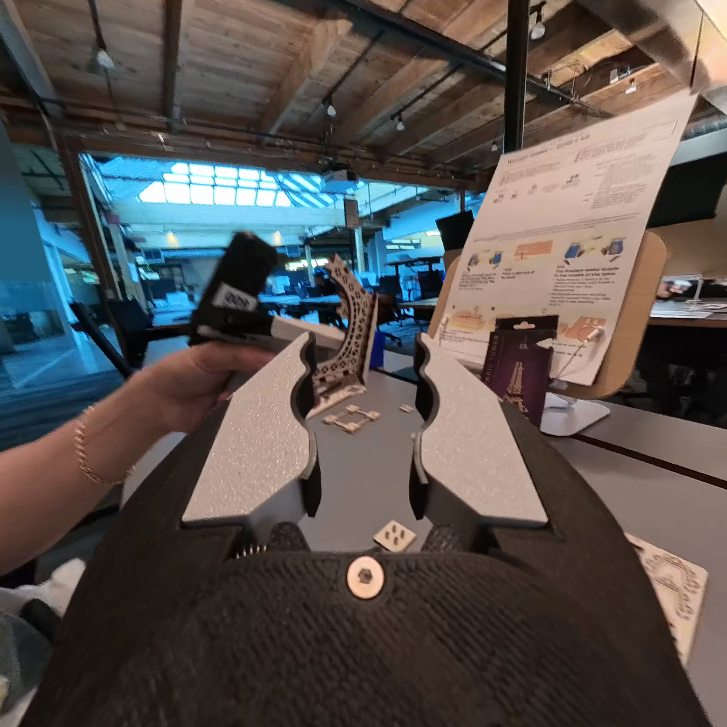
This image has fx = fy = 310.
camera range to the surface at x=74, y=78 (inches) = 137.7
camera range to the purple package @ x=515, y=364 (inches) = 17.5
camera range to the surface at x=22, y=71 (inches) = 117.5
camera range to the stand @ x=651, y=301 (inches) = 14.8
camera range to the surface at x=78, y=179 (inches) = 156.0
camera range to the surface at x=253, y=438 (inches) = 3.1
